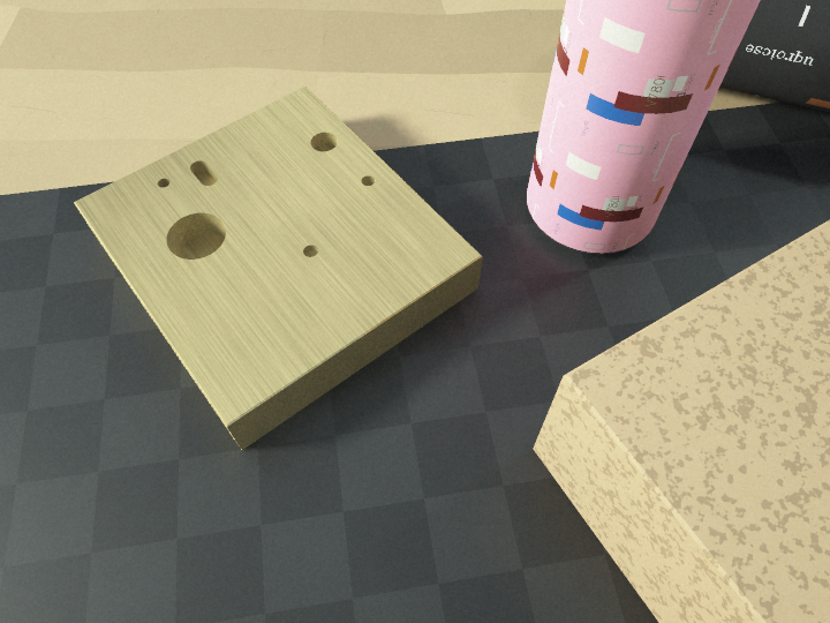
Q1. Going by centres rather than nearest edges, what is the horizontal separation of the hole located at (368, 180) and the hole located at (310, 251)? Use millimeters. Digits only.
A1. 39

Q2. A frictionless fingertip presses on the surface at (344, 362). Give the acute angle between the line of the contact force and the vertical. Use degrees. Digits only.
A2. 90

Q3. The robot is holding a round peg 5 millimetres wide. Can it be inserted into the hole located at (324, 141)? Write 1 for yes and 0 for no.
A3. 1

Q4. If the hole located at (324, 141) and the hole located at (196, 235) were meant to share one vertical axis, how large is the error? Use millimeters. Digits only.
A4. 64

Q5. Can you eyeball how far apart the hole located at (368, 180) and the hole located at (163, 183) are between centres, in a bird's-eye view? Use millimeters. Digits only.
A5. 79

